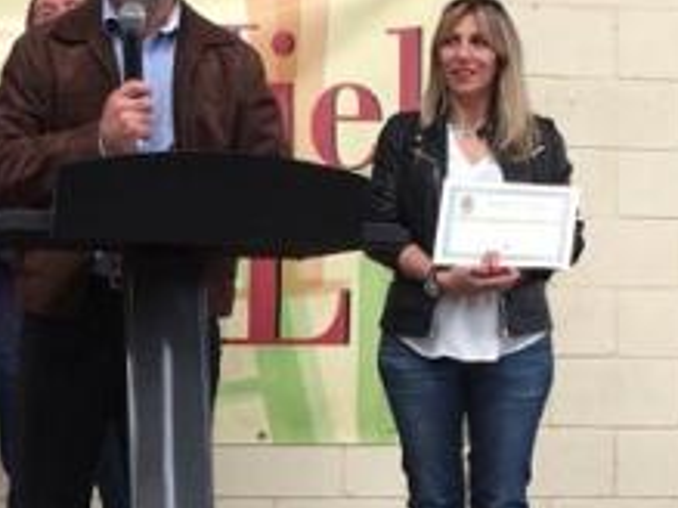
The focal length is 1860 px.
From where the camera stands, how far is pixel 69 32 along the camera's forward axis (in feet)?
11.1

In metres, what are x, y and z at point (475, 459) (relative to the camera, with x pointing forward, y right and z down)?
(4.29, 0.31, 0.47)

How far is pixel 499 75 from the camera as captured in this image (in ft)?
14.2

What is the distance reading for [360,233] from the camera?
2.68 m

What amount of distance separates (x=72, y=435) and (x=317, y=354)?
6.59 feet

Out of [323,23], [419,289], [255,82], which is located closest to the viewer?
[255,82]

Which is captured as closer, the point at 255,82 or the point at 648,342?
the point at 255,82

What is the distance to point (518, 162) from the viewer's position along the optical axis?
431cm

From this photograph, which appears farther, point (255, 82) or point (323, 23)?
point (323, 23)

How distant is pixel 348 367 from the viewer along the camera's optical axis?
17.8 feet

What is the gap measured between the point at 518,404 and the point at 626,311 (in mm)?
1500

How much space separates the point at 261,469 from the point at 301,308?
0.48m

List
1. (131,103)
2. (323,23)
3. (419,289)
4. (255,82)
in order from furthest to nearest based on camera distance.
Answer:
(323,23), (419,289), (255,82), (131,103)

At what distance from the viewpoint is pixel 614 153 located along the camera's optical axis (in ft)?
18.6

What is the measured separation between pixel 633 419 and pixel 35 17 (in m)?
2.17

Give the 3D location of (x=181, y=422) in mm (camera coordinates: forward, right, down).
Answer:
(2655, -226, 242)

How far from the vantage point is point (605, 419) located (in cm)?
565

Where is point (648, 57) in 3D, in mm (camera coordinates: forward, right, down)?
(5713, 922, -589)

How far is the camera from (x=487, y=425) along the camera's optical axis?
4.26 metres

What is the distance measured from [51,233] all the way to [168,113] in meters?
0.85

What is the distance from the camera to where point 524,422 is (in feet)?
14.0

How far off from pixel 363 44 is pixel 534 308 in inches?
57.9

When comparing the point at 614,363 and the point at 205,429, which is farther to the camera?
the point at 614,363
